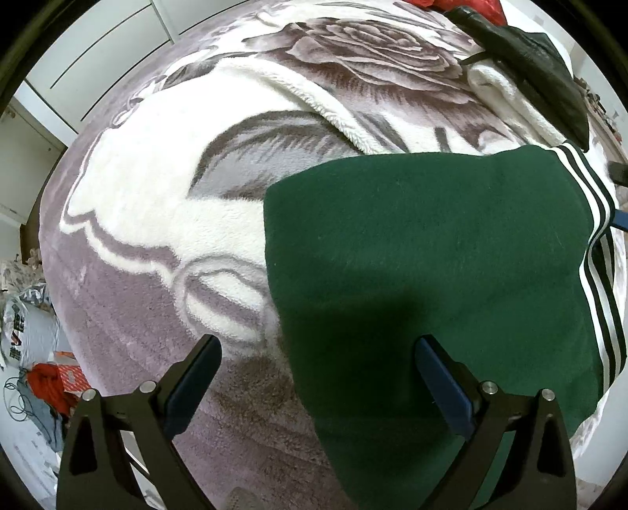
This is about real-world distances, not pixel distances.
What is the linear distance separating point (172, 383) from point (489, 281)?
15.7 cm

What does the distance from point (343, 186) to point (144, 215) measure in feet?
0.745

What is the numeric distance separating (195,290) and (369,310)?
6.20 inches

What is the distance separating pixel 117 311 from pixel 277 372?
0.610ft

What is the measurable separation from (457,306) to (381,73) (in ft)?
1.148

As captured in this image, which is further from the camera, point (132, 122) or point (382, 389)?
point (132, 122)

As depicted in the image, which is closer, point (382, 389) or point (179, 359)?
point (382, 389)

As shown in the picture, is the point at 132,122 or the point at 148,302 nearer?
the point at 148,302

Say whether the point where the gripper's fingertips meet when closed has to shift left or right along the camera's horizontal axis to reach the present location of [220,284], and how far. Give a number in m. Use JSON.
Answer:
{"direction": "left", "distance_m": 0.082}

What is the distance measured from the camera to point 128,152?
254 mm

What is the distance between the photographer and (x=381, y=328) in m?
0.110

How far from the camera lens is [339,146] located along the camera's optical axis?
0.230 meters

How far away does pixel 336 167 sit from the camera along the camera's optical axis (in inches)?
5.08

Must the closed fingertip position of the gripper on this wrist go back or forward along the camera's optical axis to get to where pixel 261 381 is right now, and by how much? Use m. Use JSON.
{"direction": "forward", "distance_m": 0.049}

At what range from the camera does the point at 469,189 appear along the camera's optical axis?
121 millimetres

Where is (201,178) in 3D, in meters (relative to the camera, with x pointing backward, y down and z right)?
(-0.224, -0.092, -0.120)

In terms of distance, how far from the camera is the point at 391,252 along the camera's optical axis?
0.380 feet

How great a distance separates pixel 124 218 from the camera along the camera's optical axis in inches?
8.67

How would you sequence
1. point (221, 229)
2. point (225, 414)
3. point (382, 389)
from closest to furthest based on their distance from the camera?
1. point (382, 389)
2. point (225, 414)
3. point (221, 229)

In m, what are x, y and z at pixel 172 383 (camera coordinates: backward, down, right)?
(-0.070, 0.043, -0.053)

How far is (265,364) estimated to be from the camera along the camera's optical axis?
7.20 inches

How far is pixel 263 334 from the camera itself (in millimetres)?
189

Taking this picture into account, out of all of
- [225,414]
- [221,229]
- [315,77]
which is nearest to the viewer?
[225,414]

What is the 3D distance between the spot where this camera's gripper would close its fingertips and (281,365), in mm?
75

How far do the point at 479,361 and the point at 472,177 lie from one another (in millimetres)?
110

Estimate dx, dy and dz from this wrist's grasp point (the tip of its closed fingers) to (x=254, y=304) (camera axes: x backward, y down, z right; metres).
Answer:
(-0.064, -0.003, -0.050)

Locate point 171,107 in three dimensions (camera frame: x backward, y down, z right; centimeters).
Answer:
(-27.0, -25.0, -22.7)
